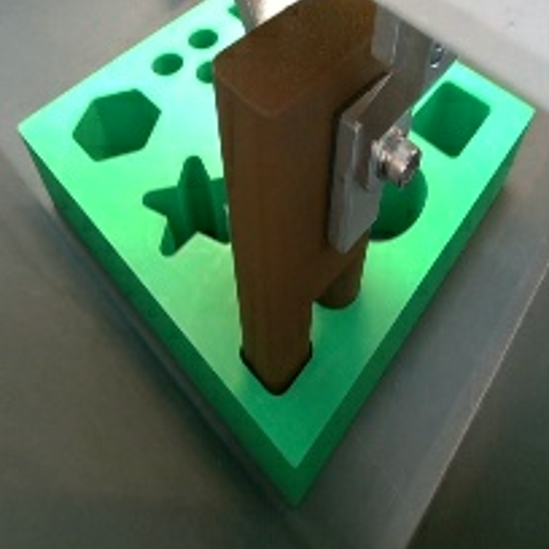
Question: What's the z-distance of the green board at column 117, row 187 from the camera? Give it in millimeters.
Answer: 235 mm

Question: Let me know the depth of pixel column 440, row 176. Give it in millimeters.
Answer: 234 mm

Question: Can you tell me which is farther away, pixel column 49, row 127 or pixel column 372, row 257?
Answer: pixel column 49, row 127

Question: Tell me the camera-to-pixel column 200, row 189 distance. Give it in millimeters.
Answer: 257 mm

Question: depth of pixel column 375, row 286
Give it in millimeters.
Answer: 201 mm

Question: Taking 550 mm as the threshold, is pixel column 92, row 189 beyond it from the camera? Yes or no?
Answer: no

